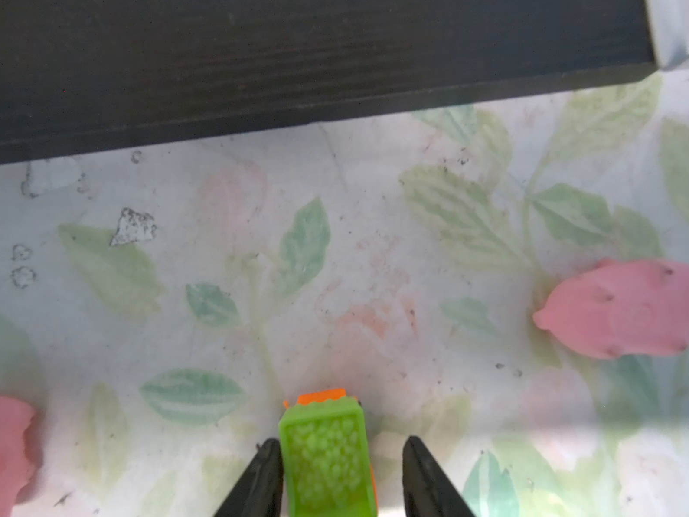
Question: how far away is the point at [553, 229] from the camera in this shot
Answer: approx. 4.8 in

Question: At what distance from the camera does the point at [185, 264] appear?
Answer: approx. 4.2 in

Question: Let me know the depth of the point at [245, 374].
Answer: approx. 4.2 in

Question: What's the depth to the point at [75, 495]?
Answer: approx. 3.8 in

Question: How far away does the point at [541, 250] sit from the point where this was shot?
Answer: approx. 4.7 in

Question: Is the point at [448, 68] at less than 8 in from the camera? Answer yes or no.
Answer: yes

